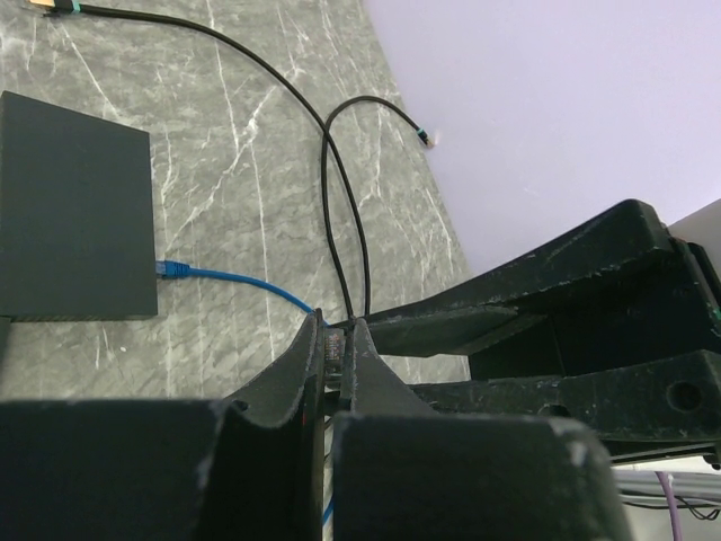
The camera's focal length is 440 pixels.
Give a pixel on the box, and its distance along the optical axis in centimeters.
(x=72, y=207), 31.5 centimetres
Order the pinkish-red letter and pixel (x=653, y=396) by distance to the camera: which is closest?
Not in frame
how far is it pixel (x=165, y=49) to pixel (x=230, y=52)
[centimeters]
Roughly 8.4 centimetres
